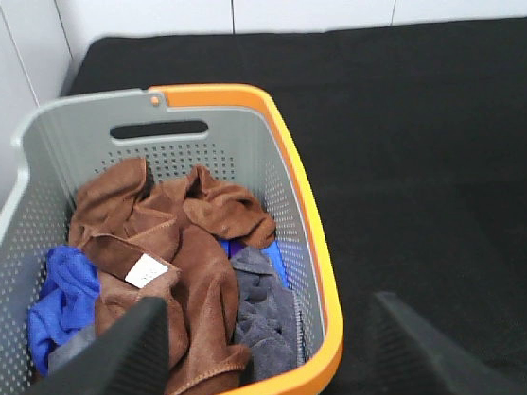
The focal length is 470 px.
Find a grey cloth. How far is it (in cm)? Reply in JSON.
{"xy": [272, 346], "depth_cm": 38.3}
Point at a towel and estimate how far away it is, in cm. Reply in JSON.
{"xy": [183, 256], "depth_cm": 48.2}
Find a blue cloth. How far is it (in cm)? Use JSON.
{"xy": [63, 288], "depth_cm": 45.3}
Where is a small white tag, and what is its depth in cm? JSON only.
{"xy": [146, 273], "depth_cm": 41.4}
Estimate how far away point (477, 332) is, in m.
0.503
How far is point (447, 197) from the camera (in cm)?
66.1
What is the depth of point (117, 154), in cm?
55.5
